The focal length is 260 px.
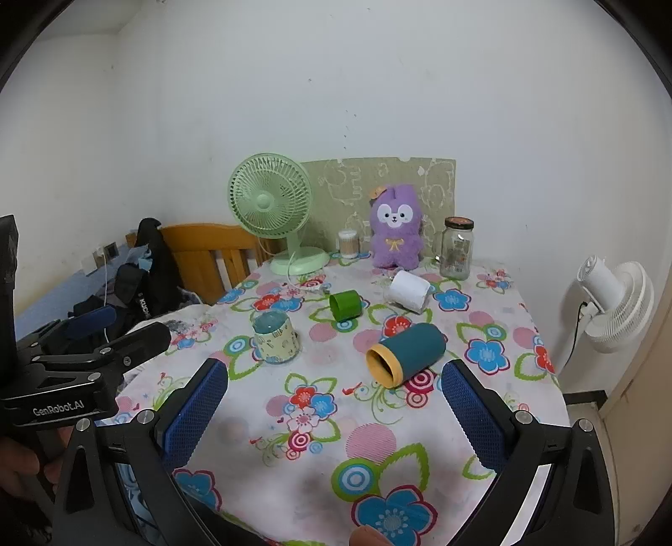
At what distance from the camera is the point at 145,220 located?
917 millimetres

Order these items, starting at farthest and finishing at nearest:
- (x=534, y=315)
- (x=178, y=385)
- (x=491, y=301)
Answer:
(x=534, y=315)
(x=491, y=301)
(x=178, y=385)

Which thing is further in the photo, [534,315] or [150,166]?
[150,166]

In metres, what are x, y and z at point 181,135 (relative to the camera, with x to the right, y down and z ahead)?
(-0.601, -0.598, 0.756)

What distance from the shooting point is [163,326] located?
13.3 centimetres

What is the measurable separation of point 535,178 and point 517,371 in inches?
21.59

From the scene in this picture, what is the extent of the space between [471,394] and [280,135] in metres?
0.81

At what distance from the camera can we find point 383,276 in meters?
0.63

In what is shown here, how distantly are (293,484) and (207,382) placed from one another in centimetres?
22.4

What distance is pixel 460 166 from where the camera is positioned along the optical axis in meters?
0.58

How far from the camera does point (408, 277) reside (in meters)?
0.48

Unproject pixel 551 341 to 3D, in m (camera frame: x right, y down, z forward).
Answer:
(0.811, 0.200, 0.697)

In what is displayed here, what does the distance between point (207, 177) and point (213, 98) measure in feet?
1.01

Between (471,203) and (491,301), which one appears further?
(471,203)

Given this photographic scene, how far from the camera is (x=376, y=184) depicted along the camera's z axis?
68.1 cm

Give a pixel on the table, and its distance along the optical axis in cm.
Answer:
(319, 483), 22.3 cm

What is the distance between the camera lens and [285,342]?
389 mm

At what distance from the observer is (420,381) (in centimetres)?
34.1
